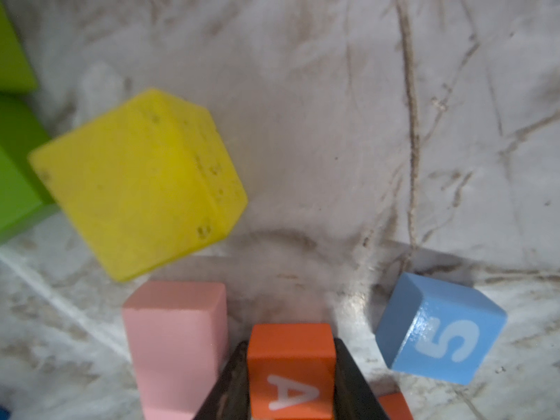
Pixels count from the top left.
The point at [37, 226] appears at a camera distance of 3.3 inches.
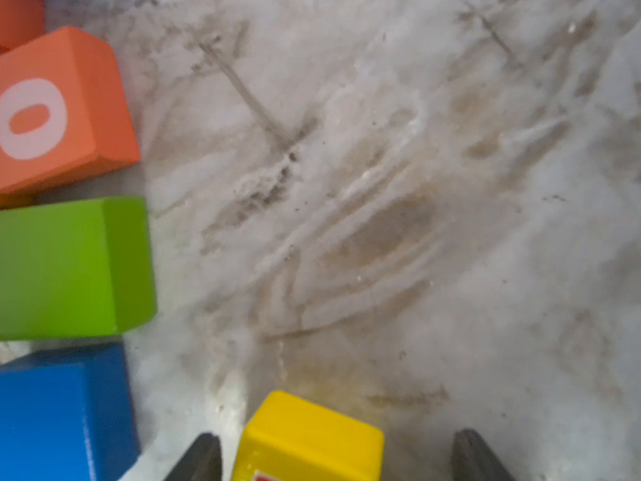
The point at [479, 444] appears at a camera distance of 3.5 inches.
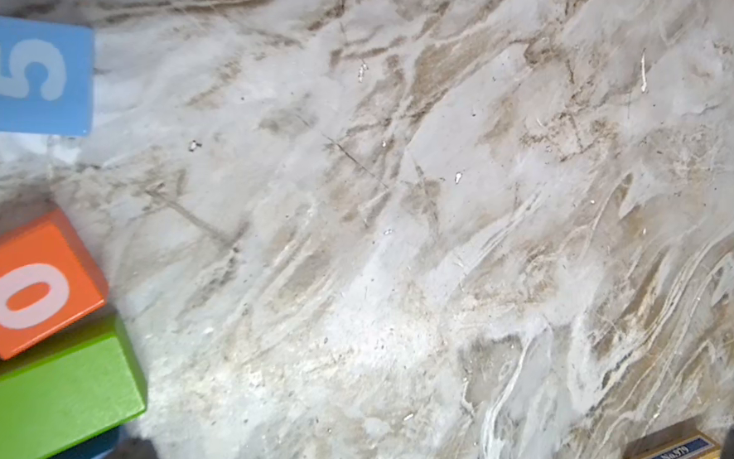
The point at [358, 286] appears at a camera distance of 9.0 inches.
